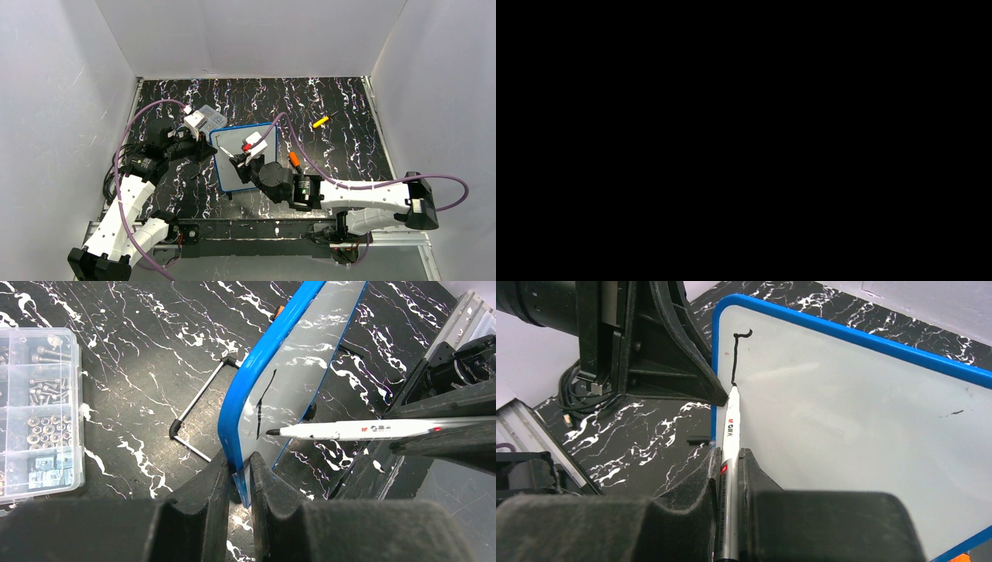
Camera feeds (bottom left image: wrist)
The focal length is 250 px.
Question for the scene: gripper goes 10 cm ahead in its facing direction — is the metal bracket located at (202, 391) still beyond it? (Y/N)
Y
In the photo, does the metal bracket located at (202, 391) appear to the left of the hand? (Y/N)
Y
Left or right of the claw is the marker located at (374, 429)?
right
